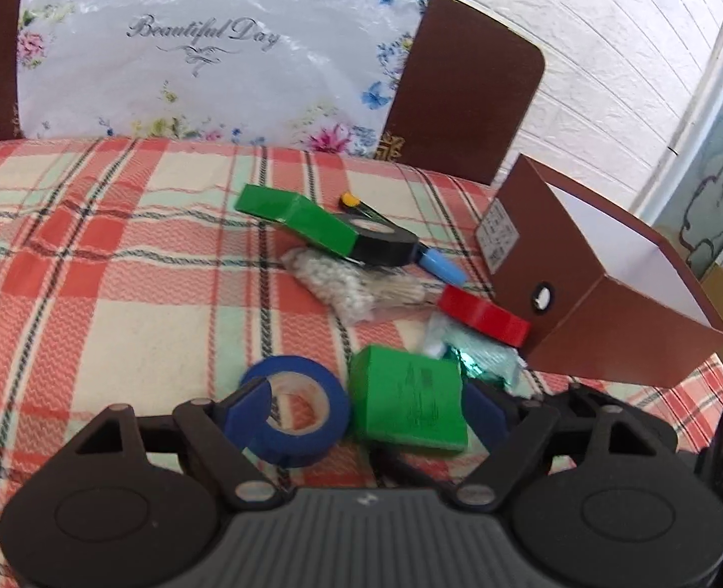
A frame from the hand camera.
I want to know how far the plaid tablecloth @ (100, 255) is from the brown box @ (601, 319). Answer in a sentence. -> I'd say 345 mm.
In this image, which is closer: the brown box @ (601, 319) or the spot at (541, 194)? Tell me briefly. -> Looks like the brown box @ (601, 319).
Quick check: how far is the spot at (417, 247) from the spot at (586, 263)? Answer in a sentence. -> My estimate is 122 mm.
